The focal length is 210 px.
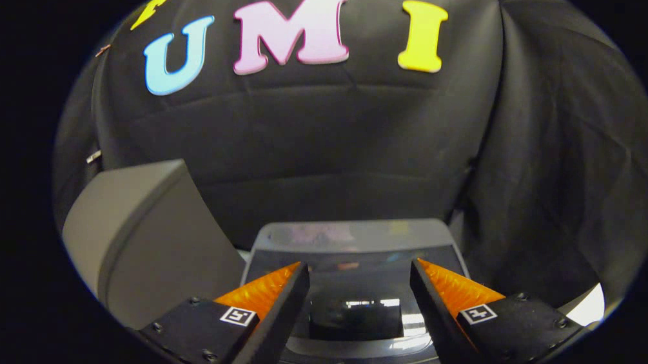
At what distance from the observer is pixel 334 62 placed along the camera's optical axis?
1.723 feet

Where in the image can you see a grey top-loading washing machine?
[357,235]

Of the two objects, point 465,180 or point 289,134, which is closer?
point 289,134

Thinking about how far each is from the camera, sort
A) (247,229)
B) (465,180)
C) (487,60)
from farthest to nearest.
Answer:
1. (247,229)
2. (465,180)
3. (487,60)

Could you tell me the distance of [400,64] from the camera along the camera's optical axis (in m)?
0.518

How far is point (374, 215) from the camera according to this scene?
2.974 ft

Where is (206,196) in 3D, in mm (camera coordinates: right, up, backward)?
(-514, -68, -817)

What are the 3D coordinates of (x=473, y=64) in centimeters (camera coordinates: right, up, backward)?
(48.8, 47.8, -47.8)

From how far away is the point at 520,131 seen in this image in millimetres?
467

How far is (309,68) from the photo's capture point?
0.537 meters

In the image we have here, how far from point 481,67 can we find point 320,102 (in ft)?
1.946

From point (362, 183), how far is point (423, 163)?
0.252 metres

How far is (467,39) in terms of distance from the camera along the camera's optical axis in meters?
0.421

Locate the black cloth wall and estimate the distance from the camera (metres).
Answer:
(357, 154), 0.716 metres

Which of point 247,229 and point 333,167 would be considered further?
point 247,229

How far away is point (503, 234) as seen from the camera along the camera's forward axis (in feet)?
1.957

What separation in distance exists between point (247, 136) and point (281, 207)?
1.178 feet

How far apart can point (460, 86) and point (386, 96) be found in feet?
0.918

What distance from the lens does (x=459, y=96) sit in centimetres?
56.7
